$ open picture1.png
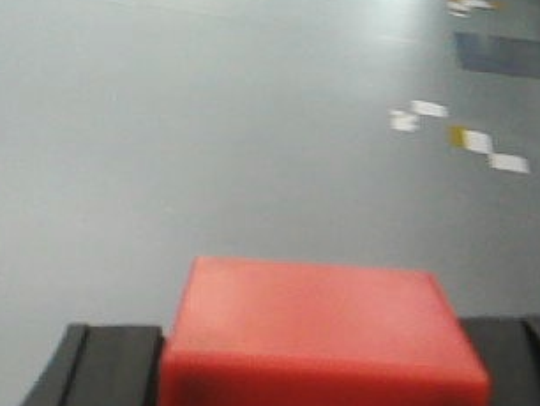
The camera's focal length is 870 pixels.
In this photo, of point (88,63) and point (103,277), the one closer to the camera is point (103,277).
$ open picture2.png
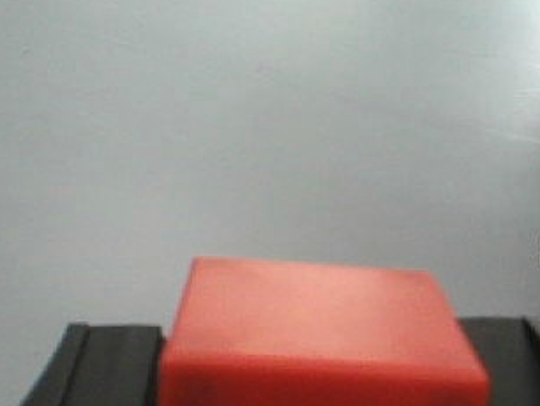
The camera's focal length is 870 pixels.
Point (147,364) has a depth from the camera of fourteen centimetres.
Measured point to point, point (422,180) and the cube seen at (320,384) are one hundred sixty-six centimetres apart.
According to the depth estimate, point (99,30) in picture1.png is two hundred five centimetres from the camera.
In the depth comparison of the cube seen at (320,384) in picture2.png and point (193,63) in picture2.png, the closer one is the cube seen at (320,384) in picture2.png.
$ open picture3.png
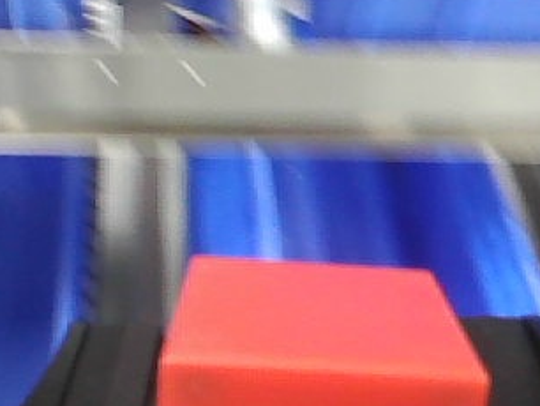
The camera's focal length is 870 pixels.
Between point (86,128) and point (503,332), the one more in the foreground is point (503,332).
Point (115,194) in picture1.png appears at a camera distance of one hundred sixty-three centimetres.
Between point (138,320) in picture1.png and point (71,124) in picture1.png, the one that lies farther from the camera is point (71,124) in picture1.png.
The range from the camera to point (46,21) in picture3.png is sixty centimetres.
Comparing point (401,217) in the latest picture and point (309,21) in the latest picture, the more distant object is point (401,217) in the latest picture.
